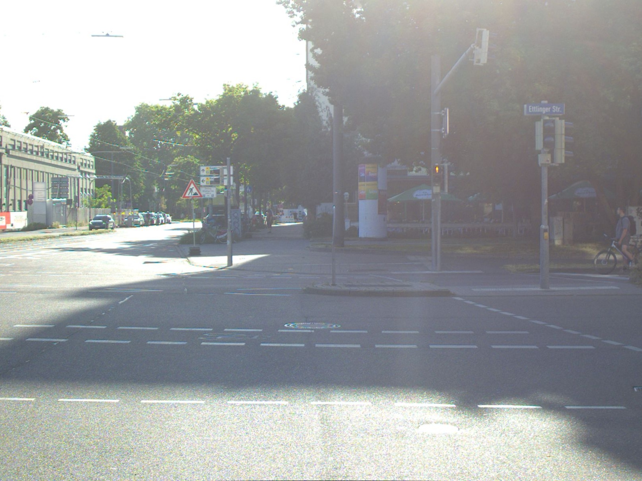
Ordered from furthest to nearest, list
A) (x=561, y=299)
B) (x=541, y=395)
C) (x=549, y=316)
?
1. (x=561, y=299)
2. (x=549, y=316)
3. (x=541, y=395)

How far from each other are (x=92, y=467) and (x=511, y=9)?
38.9 meters

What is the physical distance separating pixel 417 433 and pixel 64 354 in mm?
6069

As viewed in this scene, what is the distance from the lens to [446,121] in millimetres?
40616

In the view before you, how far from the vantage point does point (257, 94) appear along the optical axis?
249ft

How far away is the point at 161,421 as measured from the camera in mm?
10542

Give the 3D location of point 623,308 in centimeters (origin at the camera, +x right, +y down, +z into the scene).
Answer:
(480, 108, 2183)

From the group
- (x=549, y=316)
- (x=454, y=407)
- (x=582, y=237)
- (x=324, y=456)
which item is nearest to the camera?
(x=324, y=456)

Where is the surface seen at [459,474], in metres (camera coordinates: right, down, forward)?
(0.85, 1.44, 8.49)

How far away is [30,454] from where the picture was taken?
29.1 feet

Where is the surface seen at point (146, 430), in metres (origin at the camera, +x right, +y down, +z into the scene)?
(-1.28, 1.38, 10.04)

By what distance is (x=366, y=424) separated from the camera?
34.6ft

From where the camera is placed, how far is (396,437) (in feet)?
32.6

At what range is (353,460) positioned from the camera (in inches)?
351

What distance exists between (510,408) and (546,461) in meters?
2.48

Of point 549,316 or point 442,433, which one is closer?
point 442,433

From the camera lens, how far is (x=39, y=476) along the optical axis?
323 inches

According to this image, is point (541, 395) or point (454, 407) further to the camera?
point (541, 395)

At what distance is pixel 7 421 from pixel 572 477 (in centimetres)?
426

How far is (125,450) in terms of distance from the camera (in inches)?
364

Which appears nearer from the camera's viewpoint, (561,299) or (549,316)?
(549,316)

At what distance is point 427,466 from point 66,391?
14.6 ft

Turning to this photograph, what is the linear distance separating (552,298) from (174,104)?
5803 cm
